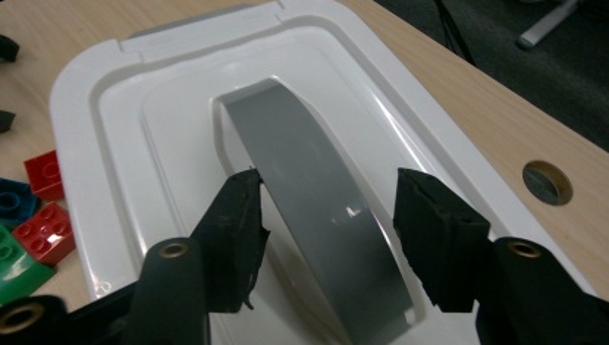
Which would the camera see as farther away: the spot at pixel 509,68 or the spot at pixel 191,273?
The spot at pixel 509,68.
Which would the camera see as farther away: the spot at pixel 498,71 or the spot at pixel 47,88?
The spot at pixel 498,71.
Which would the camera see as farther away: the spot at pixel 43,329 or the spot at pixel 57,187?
The spot at pixel 57,187.
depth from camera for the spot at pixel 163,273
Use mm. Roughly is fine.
About 60 mm.
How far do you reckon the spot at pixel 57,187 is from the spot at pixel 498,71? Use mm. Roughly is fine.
It's about 1510 mm.
